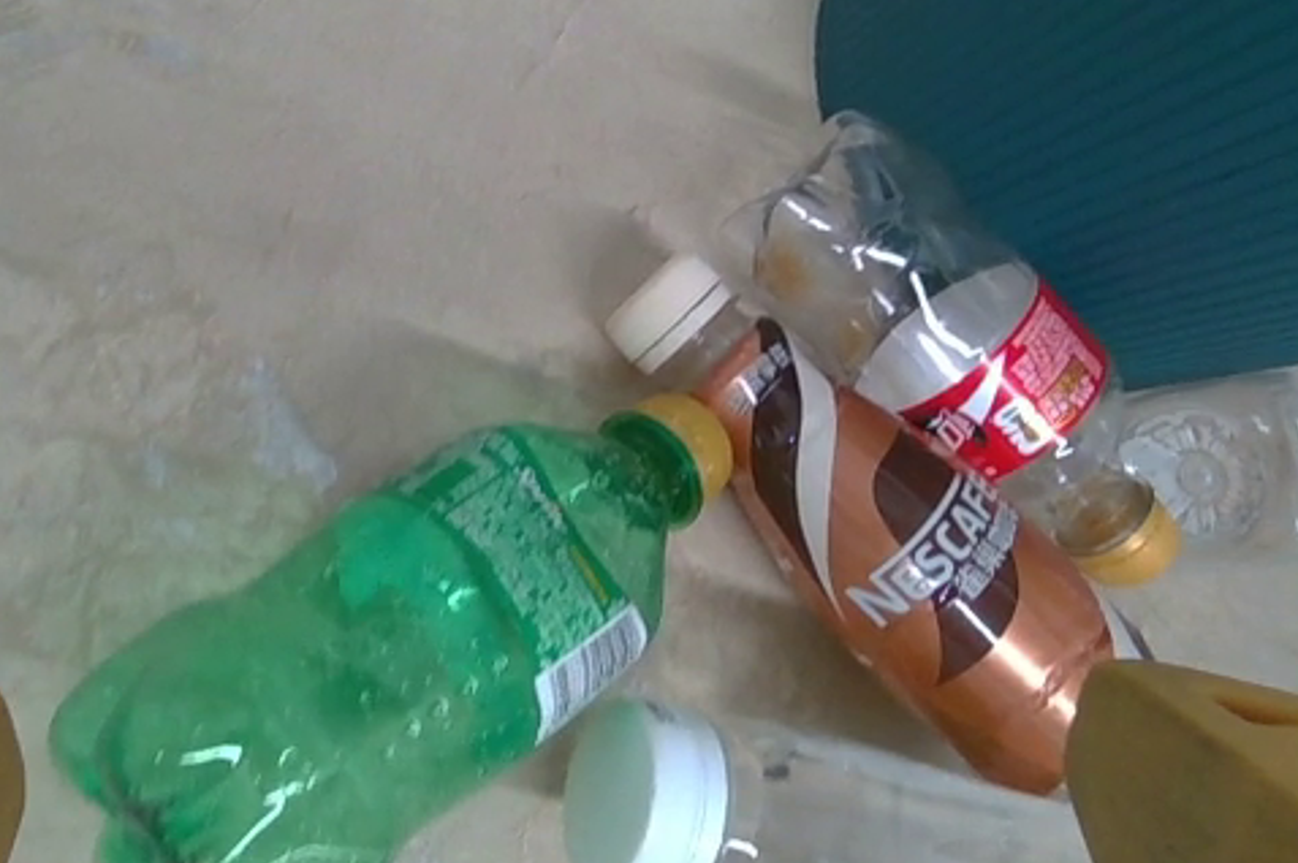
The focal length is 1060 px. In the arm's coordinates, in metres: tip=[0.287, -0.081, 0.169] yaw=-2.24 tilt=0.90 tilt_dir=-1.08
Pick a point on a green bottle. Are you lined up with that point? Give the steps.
Green bottle: pixel (359, 696)
Spot straight below the gripper: (278, 713)
Gap right in the image ≈ 0.014 m
Gap up in the image ≈ 0.003 m
Image right, in the arm's axes = (cos(yaw), sin(yaw)) = (cos(-2.24), sin(-2.24)) = (-0.620, -0.784)
Image up, in the arm's axes = (-sin(yaw), cos(yaw)) = (0.784, -0.620)
Move = gap right × image right + gap up × image up = 0.014 × (-0.620, -0.784) + 0.003 × (0.784, -0.620) = (-0.006, -0.013) m
Goal = tip + move = (0.287, -0.081) + (-0.006, -0.013) = (0.281, -0.094) m
Length of the move = √((-0.006)² + (-0.013)²) = 0.014 m
Lined up (within 0.02 m)? 0.014 < 0.02, so yes
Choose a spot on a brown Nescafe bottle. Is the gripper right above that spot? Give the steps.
Brown Nescafe bottle: pixel (930, 598)
Spot straight below the gripper: (278, 713)
Gap right in the image ≈ 0.156 m
Gap up in the image ≈ 0.027 m
Image right, in the arm's axes = (cos(yaw), sin(yaw)) = (cos(-2.24), sin(-2.24)) = (-0.620, -0.784)
Image up, in the arm's axes = (-sin(yaw), cos(yaw)) = (0.784, -0.620)
Move = gap right × image right + gap up × image up = 0.156 × (-0.620, -0.784) + 0.027 × (0.784, -0.620) = (-0.076, -0.139) m
Goal = tip + move = (0.287, -0.081) + (-0.076, -0.139) = (0.211, -0.220) m
Length of the move = √((-0.076)² + (-0.139)²) = 0.158 m
Lined up (within 0.02 m)? 0.158 ≥ 0.02, so no
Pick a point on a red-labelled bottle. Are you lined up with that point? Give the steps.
Red-labelled bottle: pixel (930, 299)
Spot straight below the gripper: (278, 713)
Gap right in the image ≈ 0.169 m
Gap up in the image ≈ 0.106 m
Image right, in the arm's axes = (cos(yaw), sin(yaw)) = (cos(-2.24), sin(-2.24)) = (-0.620, -0.784)
Image up, in the arm's axes = (-sin(yaw), cos(yaw)) = (0.784, -0.620)
Move = gap right × image right + gap up × image up = 0.169 × (-0.620, -0.784) + 0.106 × (0.784, -0.620) = (-0.022, -0.198) m
Goal = tip + move = (0.287, -0.081) + (-0.022, -0.198) = (0.265, -0.279) m
Length of the move = √((-0.022)² + (-0.198)²) = 0.199 m
Lined up (within 0.02 m)? 0.199 ≥ 0.02, so no
